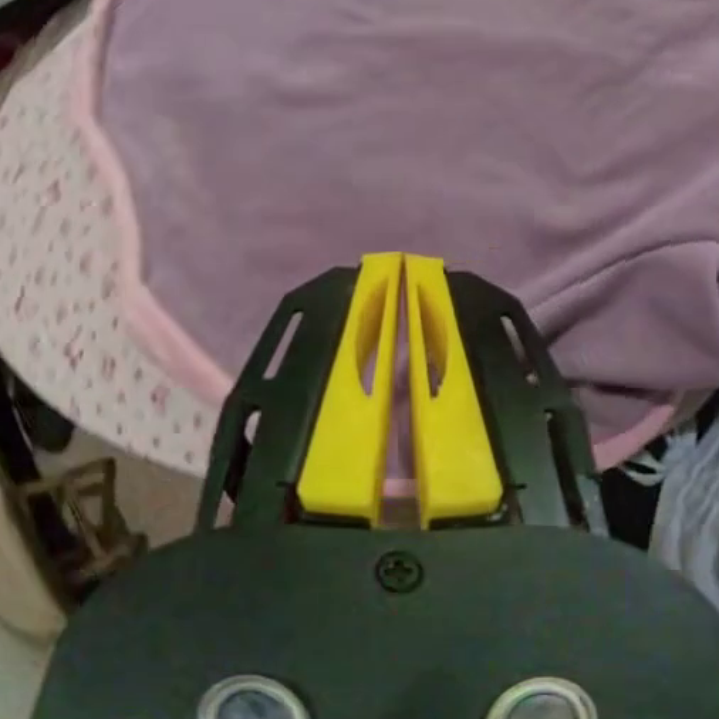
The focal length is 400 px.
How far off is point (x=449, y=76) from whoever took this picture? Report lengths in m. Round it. The camera is separated from point (x=449, y=76) by 0.19 metres.
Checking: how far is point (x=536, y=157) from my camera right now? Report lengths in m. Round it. Looking through the camera, point (x=536, y=157) is about 0.18 metres away.
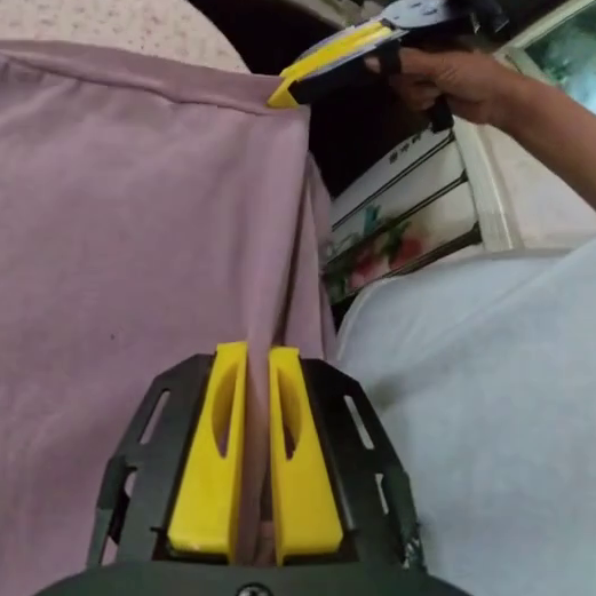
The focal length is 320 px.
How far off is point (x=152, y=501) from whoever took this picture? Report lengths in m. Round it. The camera is separated from point (x=152, y=501) by 0.06 metres.
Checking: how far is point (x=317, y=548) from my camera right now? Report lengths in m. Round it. Looking through the camera, point (x=317, y=548) is about 0.05 metres away.
